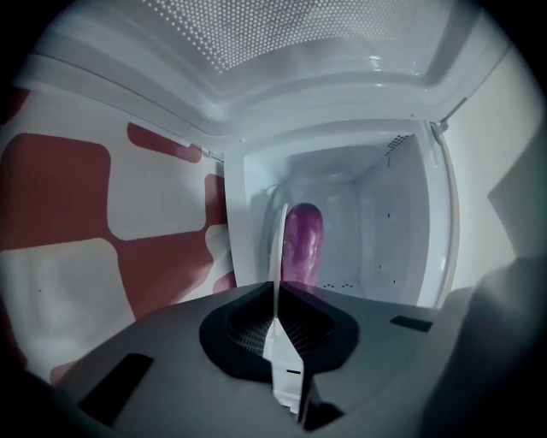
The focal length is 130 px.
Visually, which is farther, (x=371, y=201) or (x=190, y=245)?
(x=371, y=201)

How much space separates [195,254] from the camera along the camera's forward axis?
4.52 inches

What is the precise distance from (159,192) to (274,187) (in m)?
0.15

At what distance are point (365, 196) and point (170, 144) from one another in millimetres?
359

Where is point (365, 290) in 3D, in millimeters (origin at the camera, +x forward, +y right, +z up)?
(261, 231, -182)

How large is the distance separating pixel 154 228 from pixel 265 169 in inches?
5.75

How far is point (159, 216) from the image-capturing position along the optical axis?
8.6 cm

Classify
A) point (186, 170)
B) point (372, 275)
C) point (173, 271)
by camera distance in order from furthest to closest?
1. point (372, 275)
2. point (186, 170)
3. point (173, 271)

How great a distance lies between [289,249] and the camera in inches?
5.21

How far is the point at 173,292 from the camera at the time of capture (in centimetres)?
8.6

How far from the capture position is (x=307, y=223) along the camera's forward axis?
0.13 m

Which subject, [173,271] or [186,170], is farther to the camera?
[186,170]

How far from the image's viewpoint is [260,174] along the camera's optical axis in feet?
0.53

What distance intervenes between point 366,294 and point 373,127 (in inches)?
13.77

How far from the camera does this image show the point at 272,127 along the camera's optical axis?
0.10m

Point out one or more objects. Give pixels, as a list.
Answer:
- plate [279, 249]

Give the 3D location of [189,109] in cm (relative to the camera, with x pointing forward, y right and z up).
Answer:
(6.6, -6.0, 7.8)

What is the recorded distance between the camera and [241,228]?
13.4cm
